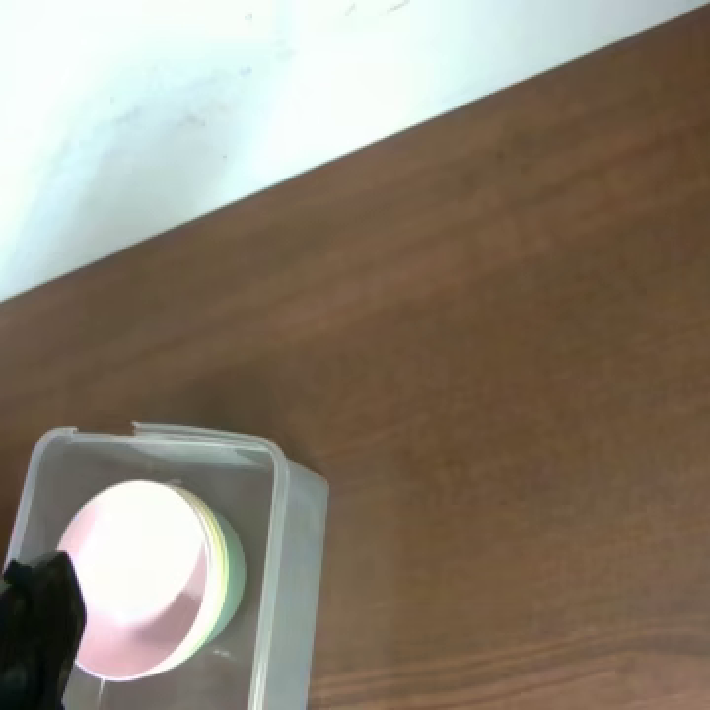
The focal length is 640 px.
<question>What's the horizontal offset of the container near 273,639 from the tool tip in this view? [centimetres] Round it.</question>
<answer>7 left</answer>
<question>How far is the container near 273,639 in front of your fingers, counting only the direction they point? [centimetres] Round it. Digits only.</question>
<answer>19</answer>
